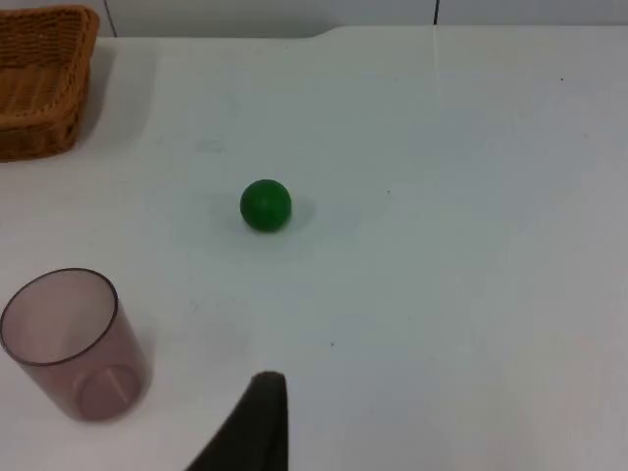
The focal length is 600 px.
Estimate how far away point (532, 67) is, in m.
0.676
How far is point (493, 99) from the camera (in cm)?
63.9
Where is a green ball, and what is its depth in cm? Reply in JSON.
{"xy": [266, 205], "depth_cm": 50.6}
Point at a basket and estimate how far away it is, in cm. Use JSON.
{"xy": [44, 79], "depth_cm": 67.8}
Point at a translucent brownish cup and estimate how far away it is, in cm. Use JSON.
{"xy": [69, 343], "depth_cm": 41.3}
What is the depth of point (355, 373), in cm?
43.0
